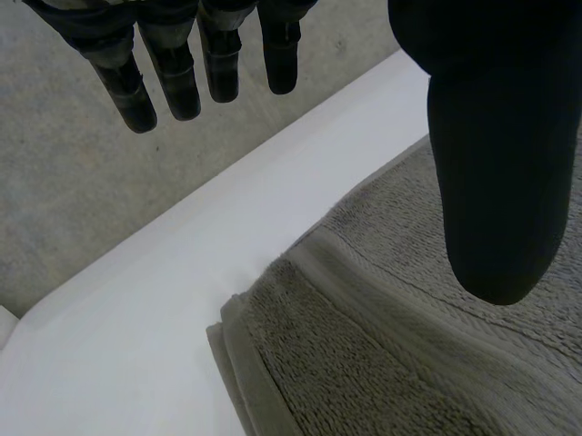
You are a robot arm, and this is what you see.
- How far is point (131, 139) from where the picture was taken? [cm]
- Approx. 61.6 centimetres
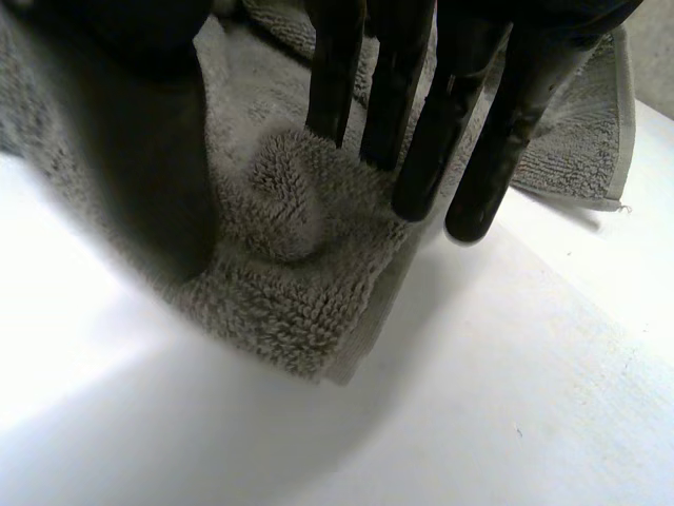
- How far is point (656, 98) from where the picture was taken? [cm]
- Approx. 58.0 centimetres
